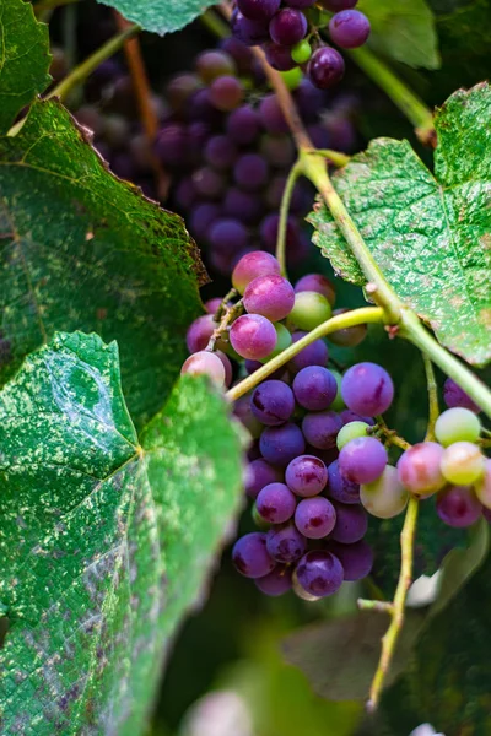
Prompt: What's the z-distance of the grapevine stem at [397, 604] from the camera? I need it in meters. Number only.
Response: 0.357

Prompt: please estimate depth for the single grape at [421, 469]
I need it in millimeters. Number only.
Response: 363

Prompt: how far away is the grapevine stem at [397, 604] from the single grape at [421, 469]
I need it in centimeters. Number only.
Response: 3.8

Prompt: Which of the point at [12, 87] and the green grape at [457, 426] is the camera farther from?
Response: point at [12, 87]

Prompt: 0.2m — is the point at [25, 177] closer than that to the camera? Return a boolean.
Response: False

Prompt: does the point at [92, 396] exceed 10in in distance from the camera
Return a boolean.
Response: True

